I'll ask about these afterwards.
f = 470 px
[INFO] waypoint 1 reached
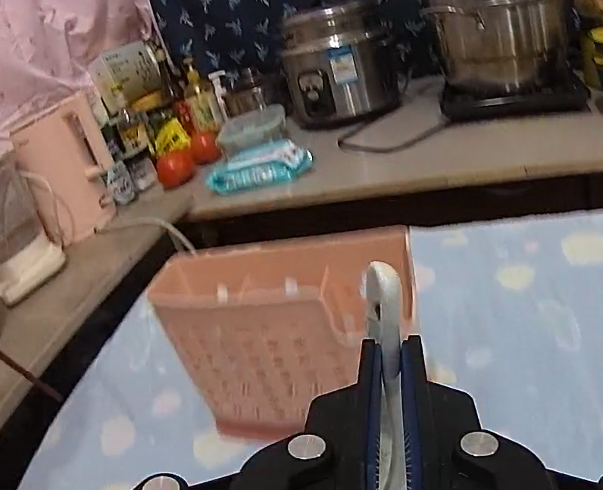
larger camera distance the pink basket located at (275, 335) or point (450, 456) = The pink basket located at (275, 335).
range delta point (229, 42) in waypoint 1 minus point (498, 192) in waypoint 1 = 23.1 inches.
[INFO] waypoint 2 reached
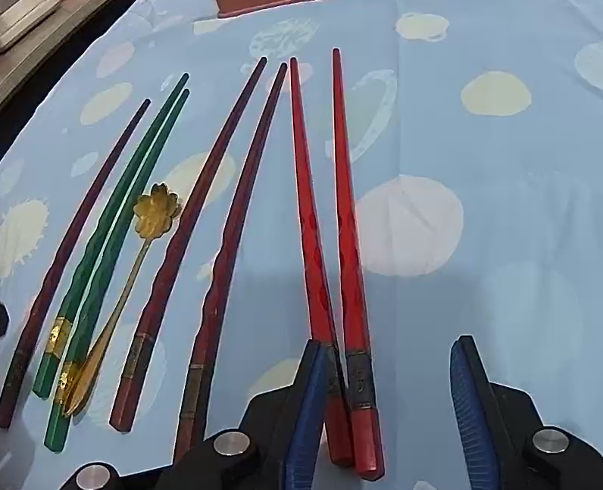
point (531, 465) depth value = 2.6 inches.
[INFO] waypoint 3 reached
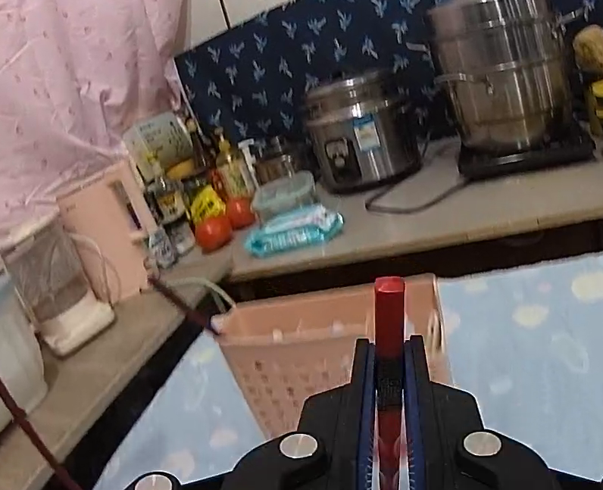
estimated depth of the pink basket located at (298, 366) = 14.5 inches.
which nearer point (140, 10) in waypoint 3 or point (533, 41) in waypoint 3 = Point (533, 41) in waypoint 3.
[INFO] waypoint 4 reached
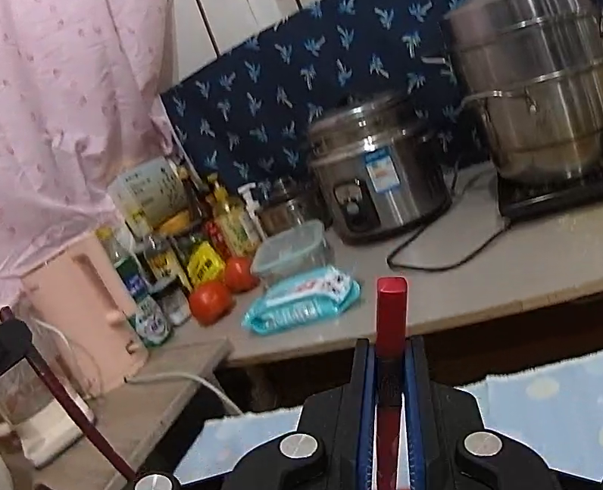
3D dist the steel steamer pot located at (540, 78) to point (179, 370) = 27.6 inches.
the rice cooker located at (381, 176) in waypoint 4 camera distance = 33.2 inches.
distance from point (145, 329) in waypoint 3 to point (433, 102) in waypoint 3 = 37.5 inches.
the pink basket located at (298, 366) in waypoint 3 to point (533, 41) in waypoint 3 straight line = 29.5 inches.
